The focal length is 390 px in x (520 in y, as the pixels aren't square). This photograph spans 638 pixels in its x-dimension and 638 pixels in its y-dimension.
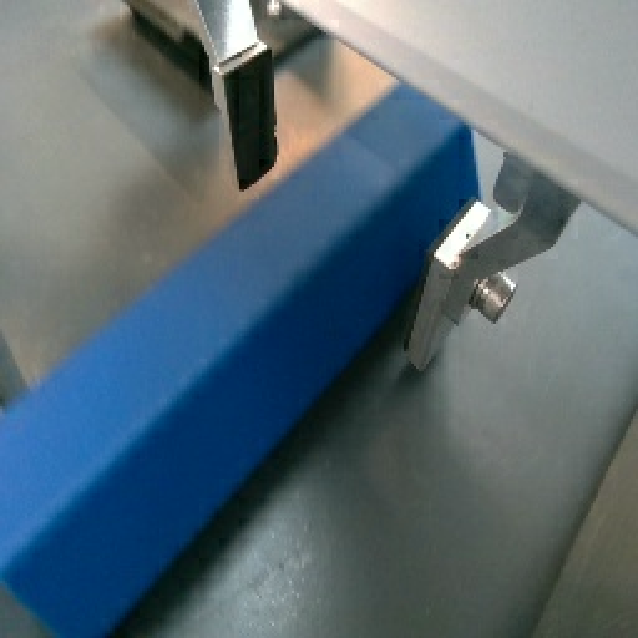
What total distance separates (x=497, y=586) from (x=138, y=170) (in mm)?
195

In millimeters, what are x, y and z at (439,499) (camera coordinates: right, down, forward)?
(38, 41, 116)

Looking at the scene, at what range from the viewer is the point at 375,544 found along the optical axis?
11.2 centimetres

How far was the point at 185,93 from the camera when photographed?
0.218m

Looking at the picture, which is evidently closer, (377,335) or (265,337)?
(265,337)

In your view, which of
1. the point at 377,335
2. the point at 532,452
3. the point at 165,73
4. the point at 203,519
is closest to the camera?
the point at 203,519

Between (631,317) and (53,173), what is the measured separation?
258 mm

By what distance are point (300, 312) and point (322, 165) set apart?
0.037 m

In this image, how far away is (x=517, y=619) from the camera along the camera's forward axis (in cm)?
10.2

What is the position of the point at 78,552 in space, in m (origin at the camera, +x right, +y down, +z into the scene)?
(-0.049, 0.037, 0.081)

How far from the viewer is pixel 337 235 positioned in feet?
0.343

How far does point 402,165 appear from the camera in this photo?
0.115 metres

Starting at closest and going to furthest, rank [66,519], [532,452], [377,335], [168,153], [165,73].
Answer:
[66,519] → [532,452] → [377,335] → [168,153] → [165,73]

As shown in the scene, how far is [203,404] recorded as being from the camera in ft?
0.295

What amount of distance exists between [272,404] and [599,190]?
0.077m

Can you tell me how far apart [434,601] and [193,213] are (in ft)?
0.479

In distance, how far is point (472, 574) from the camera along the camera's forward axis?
10.7 centimetres

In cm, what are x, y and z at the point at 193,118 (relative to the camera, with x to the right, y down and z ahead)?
(-6.4, -8.1, 20.7)

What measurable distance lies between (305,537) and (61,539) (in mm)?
62

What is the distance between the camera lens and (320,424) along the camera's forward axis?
129 mm

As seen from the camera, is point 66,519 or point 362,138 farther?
point 362,138

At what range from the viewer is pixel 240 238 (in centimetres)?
10.5

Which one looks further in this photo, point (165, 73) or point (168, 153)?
point (165, 73)
